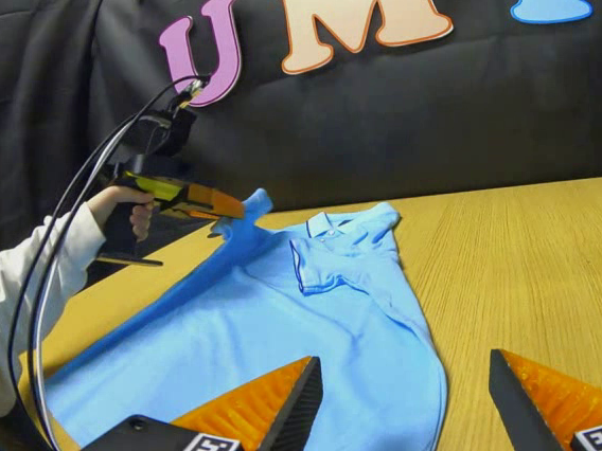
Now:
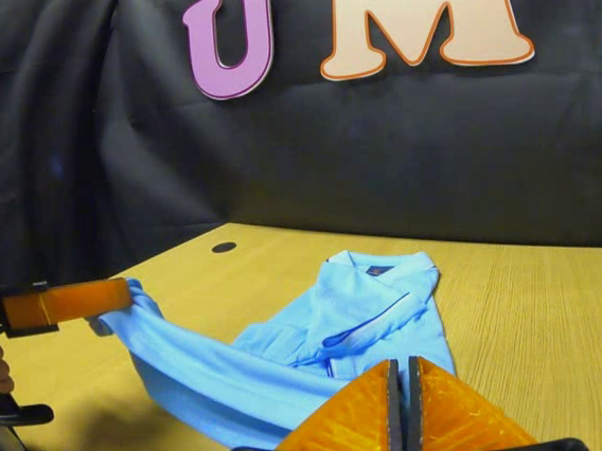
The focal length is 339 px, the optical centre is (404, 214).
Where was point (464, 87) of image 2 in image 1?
[400, 63]
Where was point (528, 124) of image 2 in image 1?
[457, 85]
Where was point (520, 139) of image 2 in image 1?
[453, 98]
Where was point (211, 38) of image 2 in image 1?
[187, 55]
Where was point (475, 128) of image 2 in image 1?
[414, 96]
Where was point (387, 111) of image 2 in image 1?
[341, 93]
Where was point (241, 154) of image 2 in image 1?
[224, 149]
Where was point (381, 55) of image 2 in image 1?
[329, 48]
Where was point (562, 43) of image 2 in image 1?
[475, 15]
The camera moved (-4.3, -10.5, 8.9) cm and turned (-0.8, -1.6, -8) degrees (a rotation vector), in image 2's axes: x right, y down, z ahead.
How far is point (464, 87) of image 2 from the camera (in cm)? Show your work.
In image 1: (400, 63)
Lens distortion: too large to triangulate
Depth by eye ≈ 50.6 cm
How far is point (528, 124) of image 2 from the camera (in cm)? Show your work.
In image 1: (457, 85)
Lens distortion: too large to triangulate
Depth by eye ≈ 49.9 cm
